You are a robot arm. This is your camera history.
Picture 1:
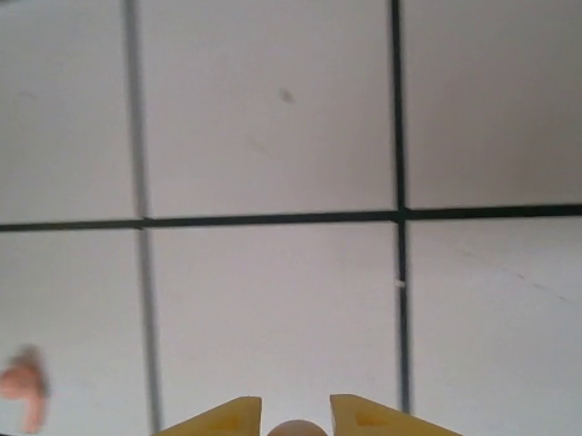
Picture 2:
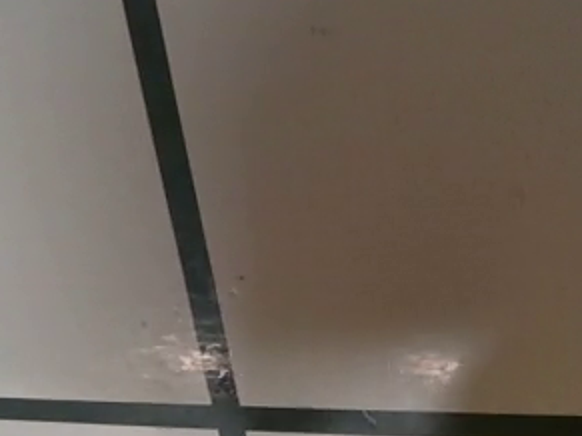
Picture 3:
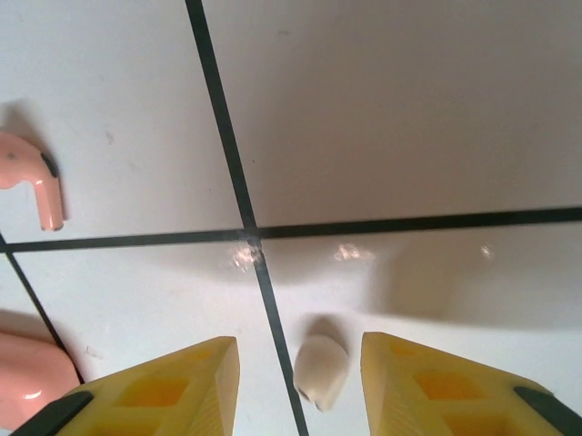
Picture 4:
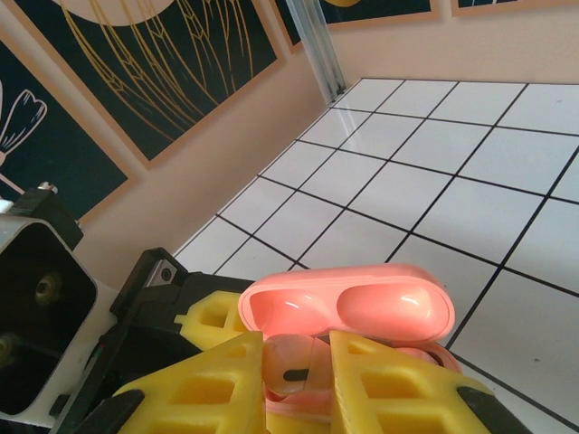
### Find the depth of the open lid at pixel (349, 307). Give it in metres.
0.096 m

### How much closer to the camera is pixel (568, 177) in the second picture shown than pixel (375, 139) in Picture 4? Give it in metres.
0.474 m

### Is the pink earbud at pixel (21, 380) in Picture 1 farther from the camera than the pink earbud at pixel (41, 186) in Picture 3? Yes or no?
yes

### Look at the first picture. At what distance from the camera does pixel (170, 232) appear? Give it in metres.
0.187 m

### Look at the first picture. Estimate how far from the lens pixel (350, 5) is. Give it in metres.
0.160 m

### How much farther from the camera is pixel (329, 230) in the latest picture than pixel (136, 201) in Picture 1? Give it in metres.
0.273 m

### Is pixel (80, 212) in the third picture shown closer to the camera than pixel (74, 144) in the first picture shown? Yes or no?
yes

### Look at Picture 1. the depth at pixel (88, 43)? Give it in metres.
0.197 m

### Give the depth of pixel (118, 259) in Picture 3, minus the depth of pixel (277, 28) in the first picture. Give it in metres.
-0.049 m

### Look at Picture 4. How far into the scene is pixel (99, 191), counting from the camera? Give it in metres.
0.543 m

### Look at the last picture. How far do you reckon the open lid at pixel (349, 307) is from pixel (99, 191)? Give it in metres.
0.547 m

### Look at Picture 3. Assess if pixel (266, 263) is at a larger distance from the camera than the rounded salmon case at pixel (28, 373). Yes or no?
no

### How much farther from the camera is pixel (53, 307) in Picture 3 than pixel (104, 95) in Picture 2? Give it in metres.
0.050 m

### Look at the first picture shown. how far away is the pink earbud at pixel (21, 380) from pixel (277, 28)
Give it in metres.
0.185 m

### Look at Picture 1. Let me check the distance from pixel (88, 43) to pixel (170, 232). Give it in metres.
0.084 m

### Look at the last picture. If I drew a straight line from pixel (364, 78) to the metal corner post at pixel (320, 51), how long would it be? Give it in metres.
0.102 m

